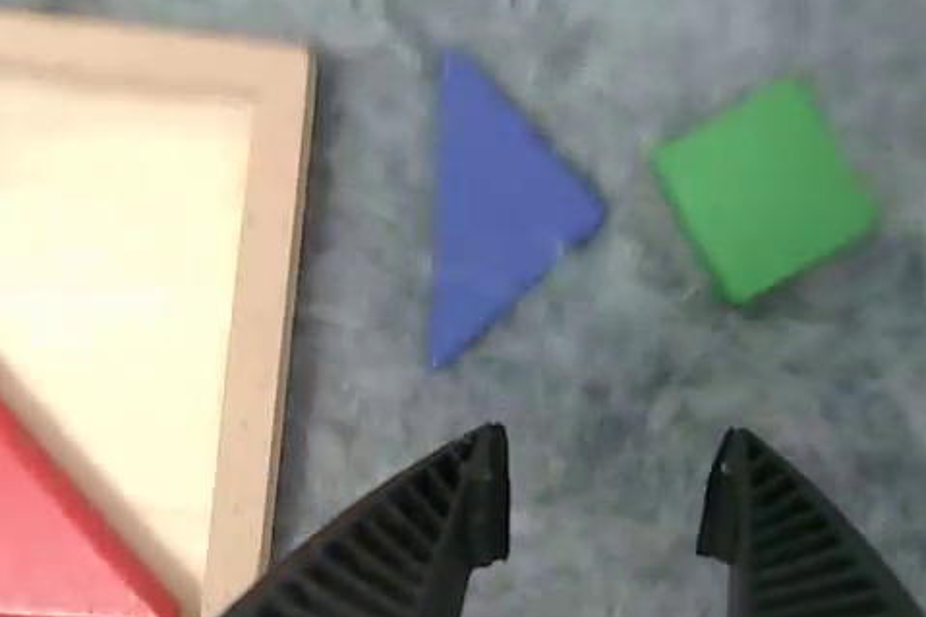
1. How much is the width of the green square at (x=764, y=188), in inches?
Around 1.4 inches across.
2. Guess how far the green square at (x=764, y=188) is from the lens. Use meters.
Approximately 0.181 meters.
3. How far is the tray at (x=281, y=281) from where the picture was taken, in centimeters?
I'd say 17.0 centimeters.
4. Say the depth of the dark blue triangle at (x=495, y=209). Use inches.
Depth: 7.0 inches.
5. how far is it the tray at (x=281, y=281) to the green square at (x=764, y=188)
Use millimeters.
About 99 millimeters apart.
